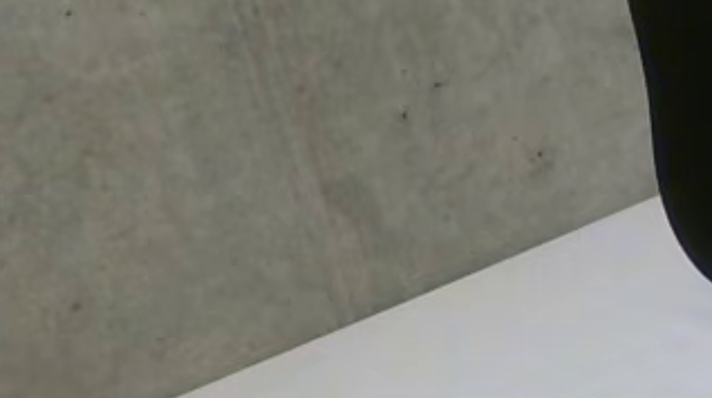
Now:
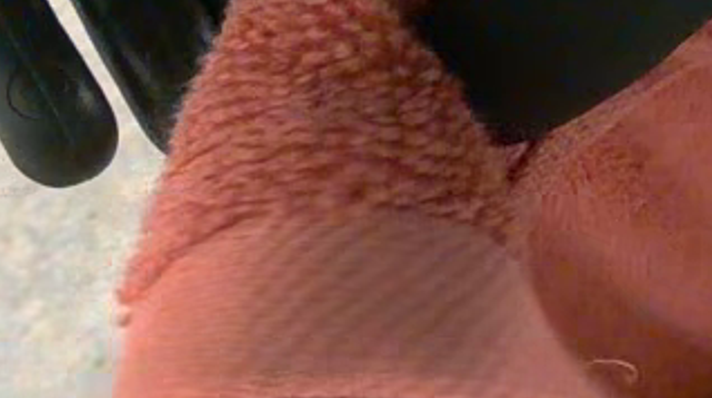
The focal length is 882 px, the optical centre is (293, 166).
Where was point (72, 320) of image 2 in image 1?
[53, 259]
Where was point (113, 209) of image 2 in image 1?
[108, 147]
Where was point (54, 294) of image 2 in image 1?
[38, 228]
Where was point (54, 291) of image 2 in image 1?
[38, 226]
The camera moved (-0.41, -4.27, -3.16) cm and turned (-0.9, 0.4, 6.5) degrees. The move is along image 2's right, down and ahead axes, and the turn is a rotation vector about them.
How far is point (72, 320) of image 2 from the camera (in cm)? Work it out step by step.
Match in image 1: (53, 259)
Lens distortion: small
With the camera's turn undone = (53, 259) rotated by (0.9, -0.4, -6.5) degrees = (58, 272)
Shift in y = 272 - 320 = -48 px
Pixels from centre = 272 - 166 = 106 px
Depth = (focal length * move down - pixels from centre * move ahead) / shift = (882 * (-4.27) - 106 * (-3.16)) / (-48) = (-3766.14 - (-334.96)) / (-48) = -3431.18 / (-48) = 71.5 cm
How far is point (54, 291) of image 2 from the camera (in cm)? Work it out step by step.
Match in image 1: (38, 226)
Lens distortion: small
With the camera's turn undone = (38, 226) rotated by (0.9, -0.4, -6.5) degrees = (39, 241)
Shift in y = 241 - 291 = -50 px
Pixels from centre = 241 - 166 = 75 px
Depth = (focal length * move down - pixels from centre * move ahead) / shift = (882 * (-4.27) - 75 * (-3.16)) / (-50) = (-3766.14 - (-237)) / (-50) = -3529.14 / (-50) = 70.6 cm
